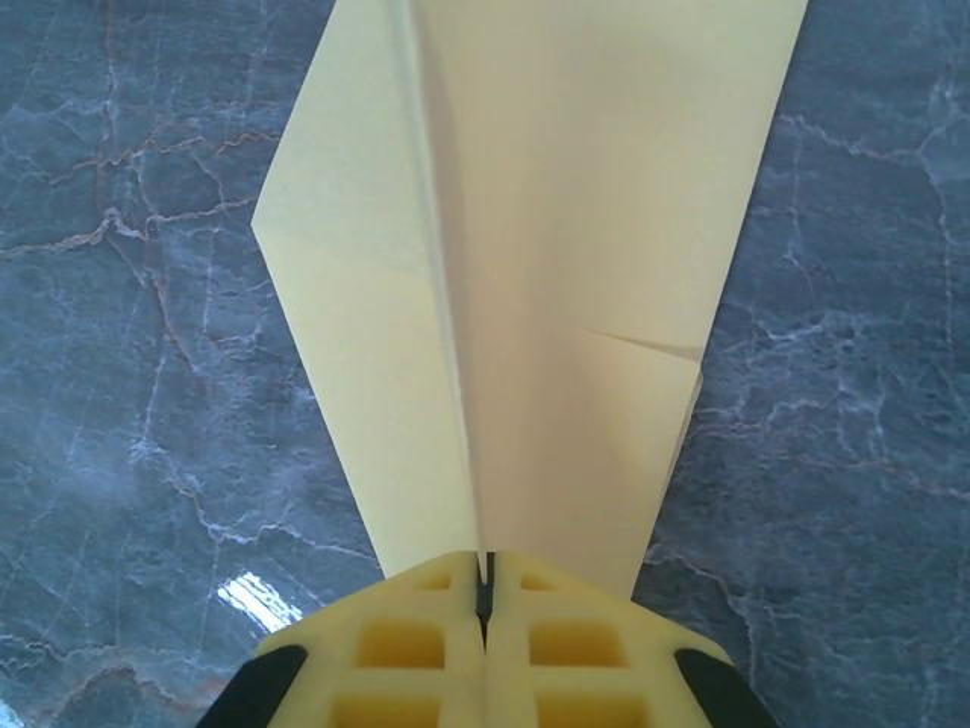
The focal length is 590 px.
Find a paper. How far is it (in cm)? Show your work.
Pixel: (500, 213)
Opposite edges: (264, 194), (711, 319)
Apparent size = √((711 − 264)² + (319 − 194)²) = 464 px
Real size ≈ 9.4 cm
Distance = focal length × real size ÷ apparent size = 590 × 9.4 ÷ 464 = 12.0 cm
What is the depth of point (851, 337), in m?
0.096
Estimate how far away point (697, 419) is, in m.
0.099
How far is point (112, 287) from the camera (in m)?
0.132
